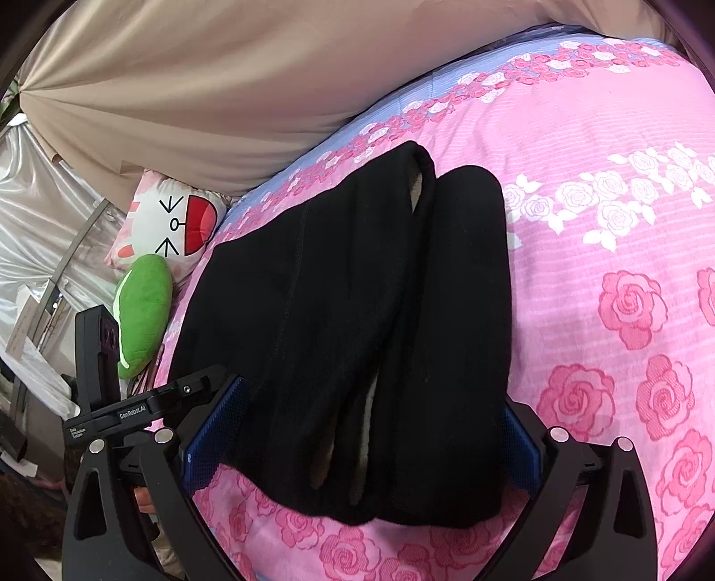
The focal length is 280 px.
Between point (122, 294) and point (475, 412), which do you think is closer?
point (475, 412)

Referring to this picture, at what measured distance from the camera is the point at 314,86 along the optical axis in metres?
0.381

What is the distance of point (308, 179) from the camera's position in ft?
1.392

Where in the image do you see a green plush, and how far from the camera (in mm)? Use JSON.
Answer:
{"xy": [143, 309], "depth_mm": 536}

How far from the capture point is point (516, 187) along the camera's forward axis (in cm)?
15.0

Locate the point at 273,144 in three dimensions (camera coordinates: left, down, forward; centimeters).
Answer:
(19.2, -35.2, 53.1)

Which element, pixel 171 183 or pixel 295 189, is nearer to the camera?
pixel 295 189

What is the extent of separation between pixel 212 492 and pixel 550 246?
0.287 m

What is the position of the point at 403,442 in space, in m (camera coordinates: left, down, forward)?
(-0.017, 0.053, 0.094)

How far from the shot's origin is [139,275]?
1.814 ft

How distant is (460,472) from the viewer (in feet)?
0.257

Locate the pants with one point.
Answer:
[358,335]

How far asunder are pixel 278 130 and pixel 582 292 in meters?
0.600

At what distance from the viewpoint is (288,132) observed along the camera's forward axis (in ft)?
1.627

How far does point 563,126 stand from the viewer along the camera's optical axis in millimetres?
144

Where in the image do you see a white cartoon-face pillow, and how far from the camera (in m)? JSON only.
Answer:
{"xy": [179, 219], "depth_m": 0.687}

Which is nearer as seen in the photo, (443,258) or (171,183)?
(443,258)

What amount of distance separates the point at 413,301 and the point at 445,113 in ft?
0.907

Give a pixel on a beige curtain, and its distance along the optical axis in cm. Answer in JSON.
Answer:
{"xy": [201, 90], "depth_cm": 35.8}

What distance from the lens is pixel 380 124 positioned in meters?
0.360
